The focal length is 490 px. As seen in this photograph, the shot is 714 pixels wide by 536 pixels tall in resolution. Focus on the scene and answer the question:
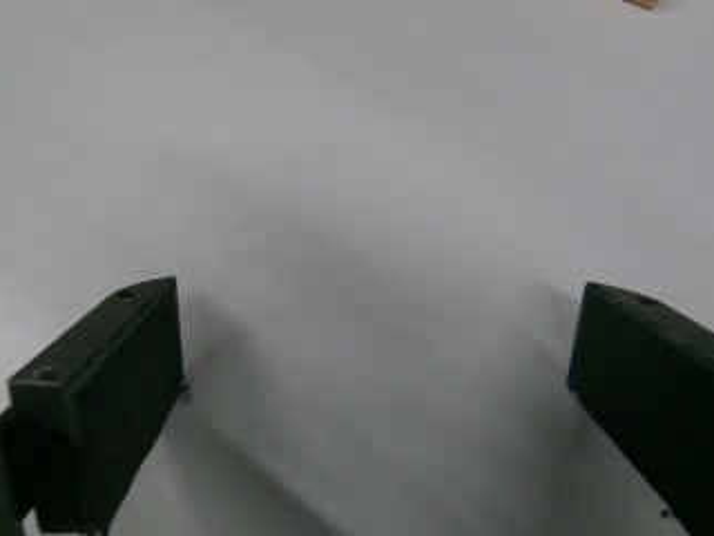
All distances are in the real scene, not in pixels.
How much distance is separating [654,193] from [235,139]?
0.12 m

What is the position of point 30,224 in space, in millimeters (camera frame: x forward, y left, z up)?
(127, 90, 12)

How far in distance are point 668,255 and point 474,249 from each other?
0.168 feet

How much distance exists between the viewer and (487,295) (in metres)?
0.12

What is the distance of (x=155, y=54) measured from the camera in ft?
0.52

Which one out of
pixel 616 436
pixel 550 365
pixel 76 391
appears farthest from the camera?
pixel 550 365

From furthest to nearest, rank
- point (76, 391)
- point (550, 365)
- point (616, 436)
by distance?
point (550, 365)
point (616, 436)
point (76, 391)

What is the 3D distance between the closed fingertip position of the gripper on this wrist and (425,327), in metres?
0.02

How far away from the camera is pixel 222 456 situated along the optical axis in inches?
4.15

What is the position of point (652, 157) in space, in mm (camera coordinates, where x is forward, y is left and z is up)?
(147, -86, 32)

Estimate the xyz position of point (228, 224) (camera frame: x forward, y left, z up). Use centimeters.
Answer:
(13.0, 3.5, 1.2)

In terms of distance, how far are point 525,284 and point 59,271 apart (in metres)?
0.12

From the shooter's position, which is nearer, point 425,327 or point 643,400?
point 643,400

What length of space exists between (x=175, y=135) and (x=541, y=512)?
137mm

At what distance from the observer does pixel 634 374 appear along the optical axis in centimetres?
8.0

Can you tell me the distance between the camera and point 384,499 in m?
0.10

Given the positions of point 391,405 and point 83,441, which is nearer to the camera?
point 83,441

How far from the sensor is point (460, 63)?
0.528 feet

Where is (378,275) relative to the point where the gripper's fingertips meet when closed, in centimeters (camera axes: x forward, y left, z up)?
(1.3, -0.3, 0.4)

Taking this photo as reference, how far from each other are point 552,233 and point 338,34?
0.318 feet

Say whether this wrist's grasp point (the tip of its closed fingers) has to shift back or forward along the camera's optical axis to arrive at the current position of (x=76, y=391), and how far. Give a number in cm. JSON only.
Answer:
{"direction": "back", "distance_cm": 5.5}

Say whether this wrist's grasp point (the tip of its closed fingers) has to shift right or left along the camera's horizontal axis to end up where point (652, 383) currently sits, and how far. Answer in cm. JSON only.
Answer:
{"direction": "right", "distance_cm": 4.3}

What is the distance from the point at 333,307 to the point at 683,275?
9.0cm

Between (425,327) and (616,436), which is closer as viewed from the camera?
(616,436)

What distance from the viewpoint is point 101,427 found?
0.06 metres

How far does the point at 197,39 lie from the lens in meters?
0.16

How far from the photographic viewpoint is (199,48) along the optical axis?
0.16 metres
